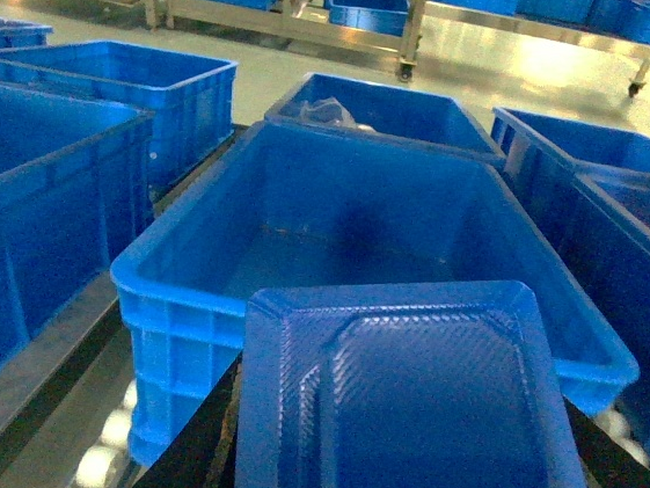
Operator: Between the empty blue bin at (177, 296) and the surface at (31, 230), what's the distance? A rough figure will do.
Robot: Approx. 23 centimeters
Operator: What's the distance from my viewpoint to the empty blue bin at (177, 296)? A rough figure will do.
Robot: Approx. 26 centimeters
Operator: The surface at (31, 230) and the surface at (484, 147): which is further from the camera?
Robot: The surface at (484, 147)
Operator: Give the depth of the surface at (86, 340) relative to the camera. A rough figure will do.
Robot: Approx. 43 centimeters
Operator: Let me know the depth of the surface at (211, 325). A rough figure will do.
Robot: Approx. 26 centimeters
